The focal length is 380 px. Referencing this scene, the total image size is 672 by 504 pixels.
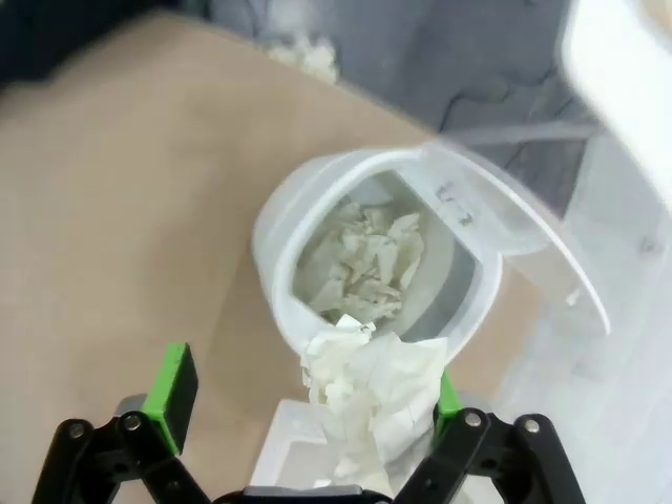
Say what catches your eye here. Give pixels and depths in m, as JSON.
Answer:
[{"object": "wad", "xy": [372, 389], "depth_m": 0.112}, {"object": "bin", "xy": [275, 263], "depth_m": 0.188}]

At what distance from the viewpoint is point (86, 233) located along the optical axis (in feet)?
0.87

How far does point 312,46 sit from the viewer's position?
0.97m

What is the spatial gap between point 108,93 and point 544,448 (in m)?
0.34

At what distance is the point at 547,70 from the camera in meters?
1.39

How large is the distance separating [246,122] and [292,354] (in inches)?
8.19

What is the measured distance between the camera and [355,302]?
0.29 m

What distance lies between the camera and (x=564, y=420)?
117.3 cm

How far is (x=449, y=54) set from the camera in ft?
4.04

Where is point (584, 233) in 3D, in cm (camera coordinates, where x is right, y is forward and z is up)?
(104.5, 137.4, 11.7)

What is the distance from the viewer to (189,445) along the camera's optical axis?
33.8 centimetres

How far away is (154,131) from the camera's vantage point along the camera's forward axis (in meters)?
0.27

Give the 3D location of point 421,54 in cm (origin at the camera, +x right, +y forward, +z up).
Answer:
(30.4, 120.2, 73.8)

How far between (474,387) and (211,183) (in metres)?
0.37

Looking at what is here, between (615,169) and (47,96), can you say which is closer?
(47,96)

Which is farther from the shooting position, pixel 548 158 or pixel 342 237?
pixel 548 158

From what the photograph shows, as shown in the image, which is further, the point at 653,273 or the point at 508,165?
the point at 508,165

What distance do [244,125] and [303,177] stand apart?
2.64 inches
